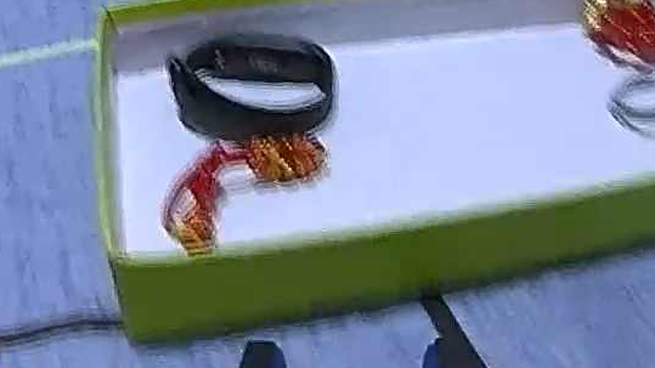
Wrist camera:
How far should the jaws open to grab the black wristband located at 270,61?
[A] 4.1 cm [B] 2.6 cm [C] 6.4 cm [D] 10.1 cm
[C]
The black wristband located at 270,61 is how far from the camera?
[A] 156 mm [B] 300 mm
[B]
